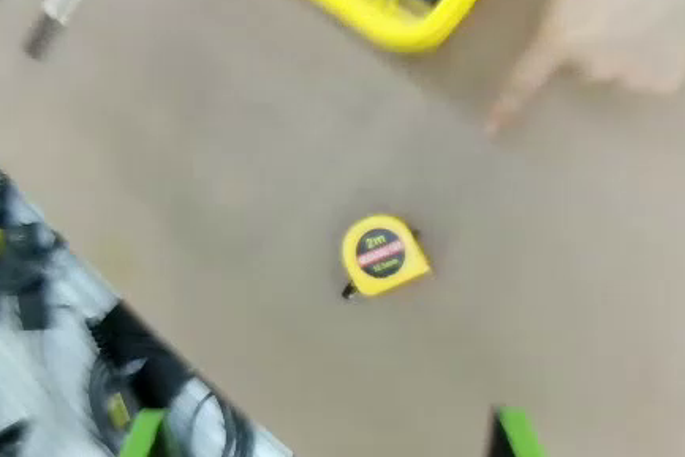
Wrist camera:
Prompt: Estimate how far from the lens the tape measure located at <383, 256> is. Use cm.
Response: 44.0

Prompt: Is the tape measure located at <383, 256> more than 9 centimetres in width?
Response: No.

